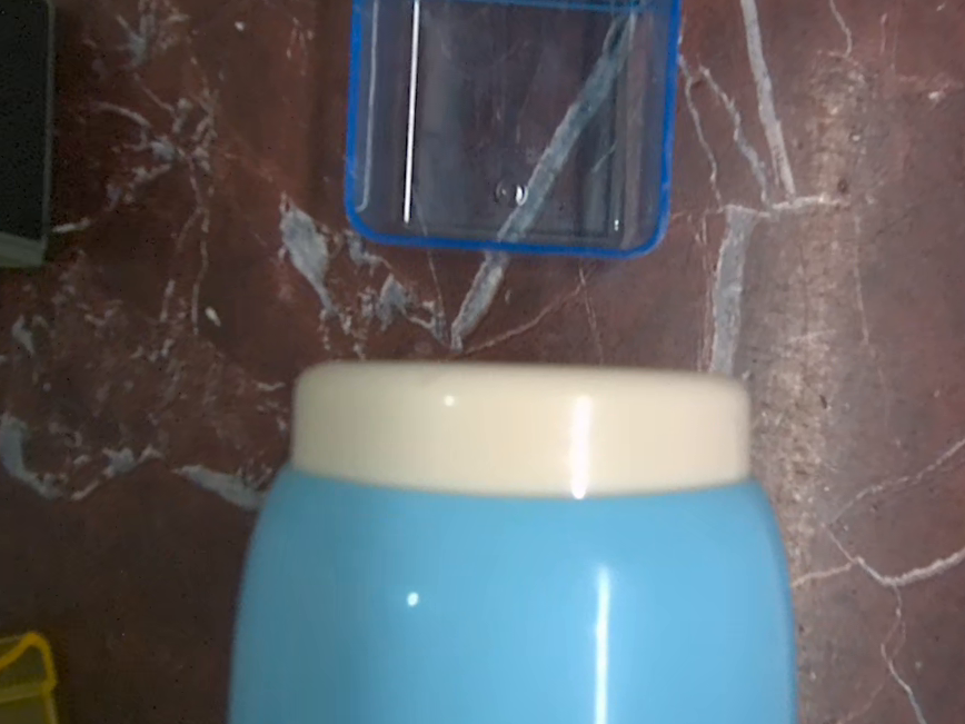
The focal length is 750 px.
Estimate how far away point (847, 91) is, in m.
0.15
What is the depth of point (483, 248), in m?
0.14
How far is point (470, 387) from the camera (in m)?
0.06
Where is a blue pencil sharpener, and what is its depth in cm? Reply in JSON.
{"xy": [511, 676], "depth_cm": 5.6}
